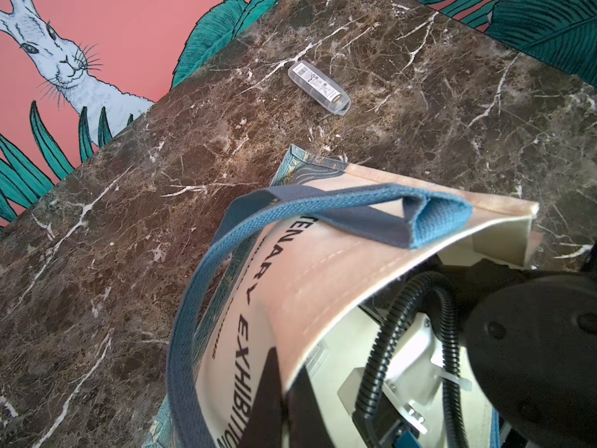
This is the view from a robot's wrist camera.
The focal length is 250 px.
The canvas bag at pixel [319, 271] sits 0.105 meters from the camera.
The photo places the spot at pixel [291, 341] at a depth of 0.090 meters.
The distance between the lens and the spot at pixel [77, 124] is 0.420 meters.
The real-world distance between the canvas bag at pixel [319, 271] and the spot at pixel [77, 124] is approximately 0.544 meters.
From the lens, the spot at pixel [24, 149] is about 0.383 meters away.
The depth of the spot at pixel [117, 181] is 0.436 meters.
